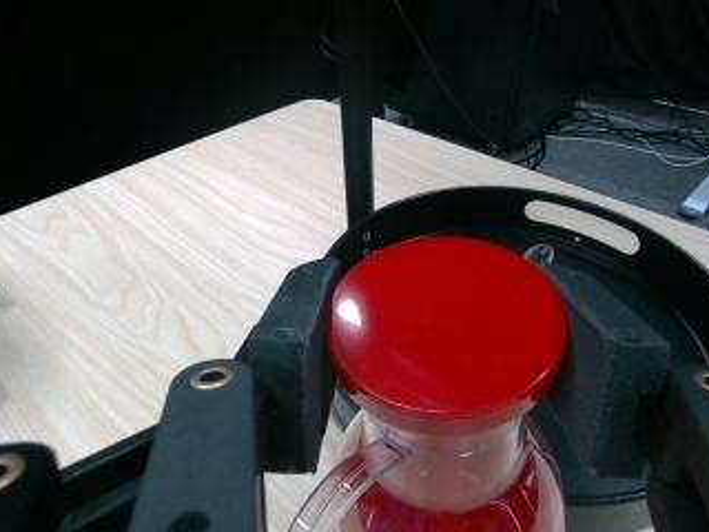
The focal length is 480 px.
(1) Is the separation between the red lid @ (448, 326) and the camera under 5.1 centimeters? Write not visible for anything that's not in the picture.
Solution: no
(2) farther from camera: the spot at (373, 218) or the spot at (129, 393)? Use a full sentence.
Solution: Out of the spot at (373, 218) and the spot at (129, 393), the one further from the camera is the spot at (373, 218).
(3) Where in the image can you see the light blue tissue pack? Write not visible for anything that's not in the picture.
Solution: not visible
